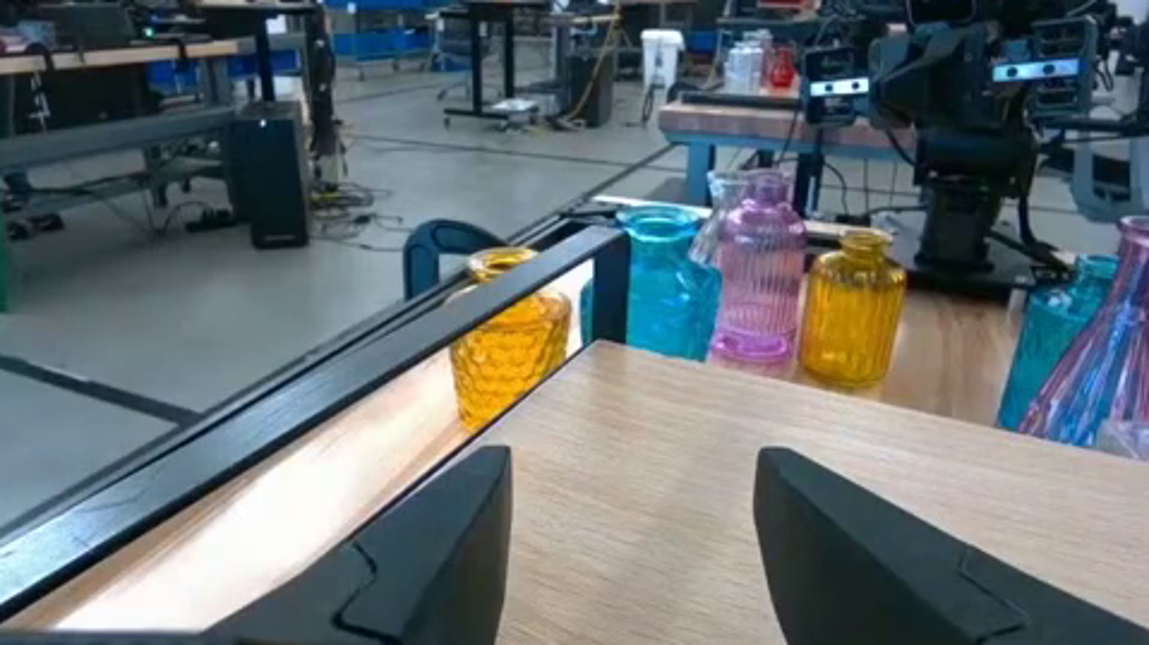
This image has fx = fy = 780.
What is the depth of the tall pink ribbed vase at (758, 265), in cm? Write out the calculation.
Actual size: about 5.9 cm
Endpoints: (719, 264), (803, 268)
Apparent size = sqrt((803 - 719)^2 + (268 - 264)^2) = 84 px
Depth = focal length * actual size / apparent size = 780 * 5.9 / 84 = 54.8 cm
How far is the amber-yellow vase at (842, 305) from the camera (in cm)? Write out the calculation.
Actual size: about 6.0 cm
Endpoints: (806, 300), (899, 315)
Apparent size = sqrt((899 - 806)^2 + (315 - 300)^2) = 94 px
Depth = focal length * actual size / apparent size = 780 * 6.0 / 94 = 49.8 cm
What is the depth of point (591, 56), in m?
6.462
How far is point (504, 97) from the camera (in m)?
6.445
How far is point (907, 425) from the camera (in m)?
0.183
